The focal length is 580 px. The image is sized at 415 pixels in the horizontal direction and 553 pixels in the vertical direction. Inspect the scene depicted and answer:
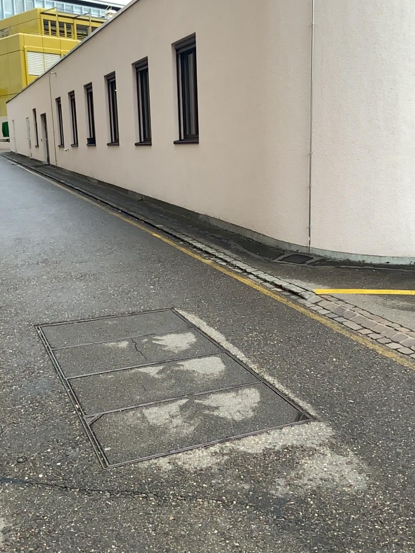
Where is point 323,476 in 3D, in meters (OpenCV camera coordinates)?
(0.54, 0.92, 2.72)

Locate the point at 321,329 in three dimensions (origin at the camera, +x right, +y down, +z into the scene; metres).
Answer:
(0.92, 0.44, 4.72)

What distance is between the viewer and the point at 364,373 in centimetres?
385

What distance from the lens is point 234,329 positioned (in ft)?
15.5

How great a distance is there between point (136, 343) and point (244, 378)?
0.98 meters

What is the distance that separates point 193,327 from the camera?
476cm

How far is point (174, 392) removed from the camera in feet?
11.7

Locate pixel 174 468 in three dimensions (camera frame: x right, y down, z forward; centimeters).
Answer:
(-16, 90, 278)

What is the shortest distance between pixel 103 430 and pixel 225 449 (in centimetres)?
67

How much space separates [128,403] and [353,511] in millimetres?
1462

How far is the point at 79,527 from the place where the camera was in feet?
7.78

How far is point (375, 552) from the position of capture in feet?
7.37

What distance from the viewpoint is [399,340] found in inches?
175

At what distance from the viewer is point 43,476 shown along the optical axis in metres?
2.71

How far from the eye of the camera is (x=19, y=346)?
4284 mm
